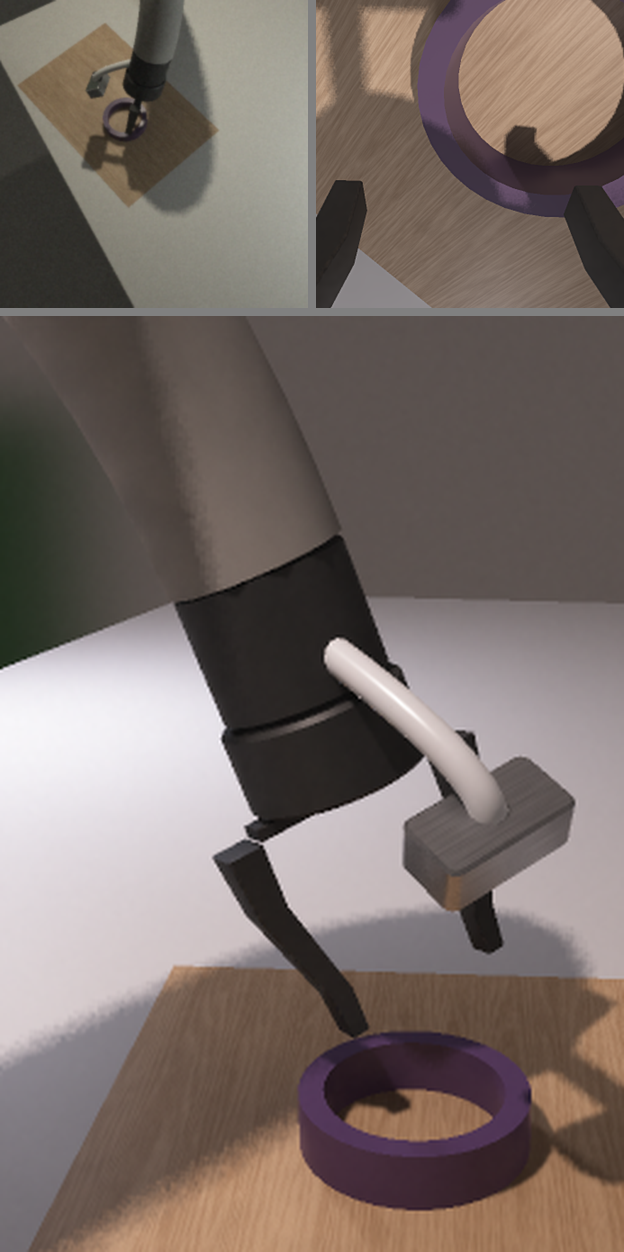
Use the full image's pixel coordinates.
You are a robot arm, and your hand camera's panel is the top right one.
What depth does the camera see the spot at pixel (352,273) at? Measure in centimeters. around 22.2 cm
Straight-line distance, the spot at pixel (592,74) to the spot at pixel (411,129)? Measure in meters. around 0.084 m
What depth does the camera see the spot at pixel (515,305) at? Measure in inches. around 7.9 in
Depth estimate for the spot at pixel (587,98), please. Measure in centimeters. around 13.6 cm
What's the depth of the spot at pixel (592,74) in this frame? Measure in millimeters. around 132 mm
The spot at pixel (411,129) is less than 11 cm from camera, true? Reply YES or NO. NO
